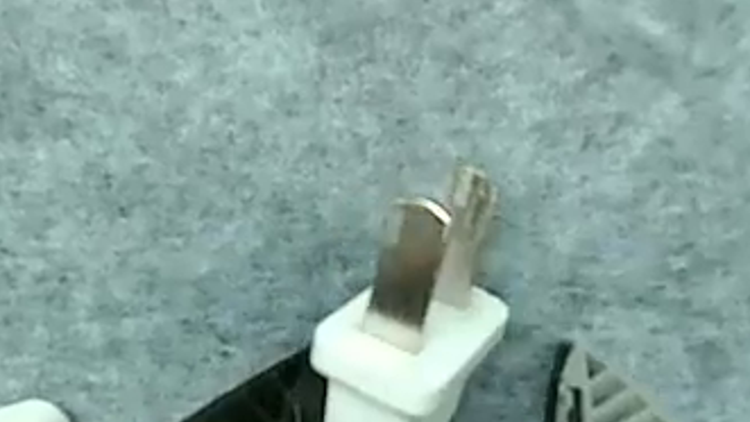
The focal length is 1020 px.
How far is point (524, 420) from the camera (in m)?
0.124
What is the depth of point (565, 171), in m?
0.114
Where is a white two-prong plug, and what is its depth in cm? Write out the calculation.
Position in the image: (402, 348)
Edge pixels: (313, 349), (455, 410)
Apparent size = sqrt((455 - 313)**2 + (410 - 349)**2) = 155 px
Actual size ~ 1.7 cm
Depth = focal length * actual size / apparent size = 1020 * 1.7 / 155 = 11.2 cm
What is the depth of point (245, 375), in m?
0.123
